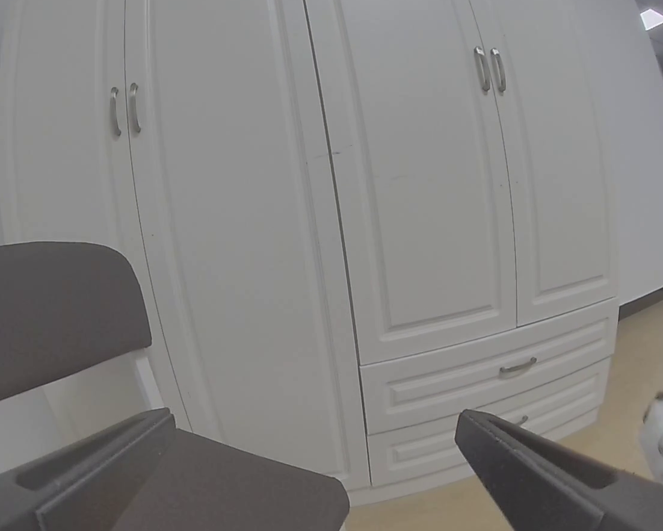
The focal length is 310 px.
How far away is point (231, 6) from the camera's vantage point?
1.695 ft

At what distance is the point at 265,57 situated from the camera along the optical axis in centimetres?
54.3

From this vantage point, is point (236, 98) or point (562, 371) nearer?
point (236, 98)

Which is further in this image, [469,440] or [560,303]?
[560,303]

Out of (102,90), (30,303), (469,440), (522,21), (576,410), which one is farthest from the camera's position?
(576,410)

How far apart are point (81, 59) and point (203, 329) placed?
672 mm

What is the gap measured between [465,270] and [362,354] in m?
0.289

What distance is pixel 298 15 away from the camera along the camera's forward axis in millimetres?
537

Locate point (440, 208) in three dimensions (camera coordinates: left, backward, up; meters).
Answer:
(-0.228, -0.630, 0.118)

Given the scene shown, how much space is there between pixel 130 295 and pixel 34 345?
18.1cm

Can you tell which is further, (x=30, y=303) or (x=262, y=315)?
(x=262, y=315)

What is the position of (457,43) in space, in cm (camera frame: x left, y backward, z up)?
(-29.0, -58.4, 49.7)

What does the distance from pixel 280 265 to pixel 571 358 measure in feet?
2.679

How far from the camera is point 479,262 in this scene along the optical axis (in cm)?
65.8

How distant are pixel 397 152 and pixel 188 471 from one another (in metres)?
0.668

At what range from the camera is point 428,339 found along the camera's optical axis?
2.182 feet

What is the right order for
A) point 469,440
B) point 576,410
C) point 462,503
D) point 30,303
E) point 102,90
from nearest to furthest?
1. point 469,440
2. point 30,303
3. point 102,90
4. point 462,503
5. point 576,410

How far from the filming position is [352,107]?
1.899 feet

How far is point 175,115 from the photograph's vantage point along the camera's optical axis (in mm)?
537

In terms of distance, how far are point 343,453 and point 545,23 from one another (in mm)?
1215

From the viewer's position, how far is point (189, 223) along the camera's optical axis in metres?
0.571

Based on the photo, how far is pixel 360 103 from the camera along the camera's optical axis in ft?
1.902

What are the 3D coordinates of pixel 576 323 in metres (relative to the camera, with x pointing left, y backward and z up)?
(-0.661, -0.710, -0.156)
